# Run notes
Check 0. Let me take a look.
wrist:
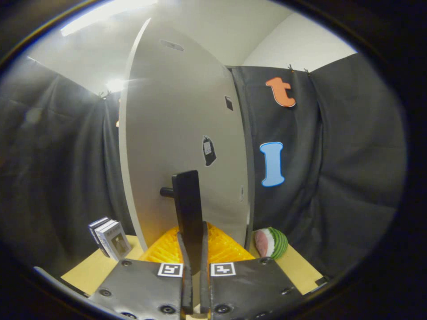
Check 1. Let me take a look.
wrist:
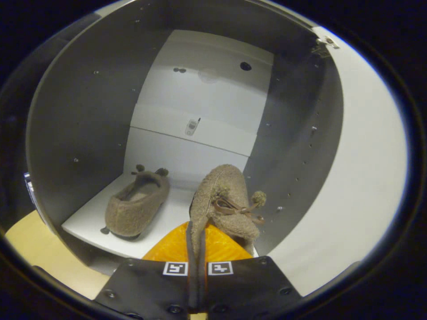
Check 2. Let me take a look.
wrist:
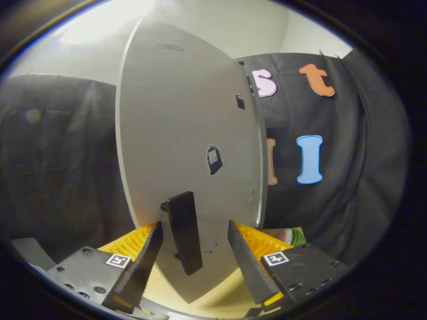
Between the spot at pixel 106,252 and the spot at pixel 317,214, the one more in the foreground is the spot at pixel 106,252.
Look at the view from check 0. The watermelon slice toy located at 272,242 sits 38.8 centimetres from the camera.
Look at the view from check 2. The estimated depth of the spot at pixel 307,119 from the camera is 57.0 centimetres.
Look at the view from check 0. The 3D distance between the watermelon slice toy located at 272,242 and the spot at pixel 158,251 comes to 46.1 centimetres.
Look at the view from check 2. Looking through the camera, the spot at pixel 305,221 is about 64.5 centimetres away.
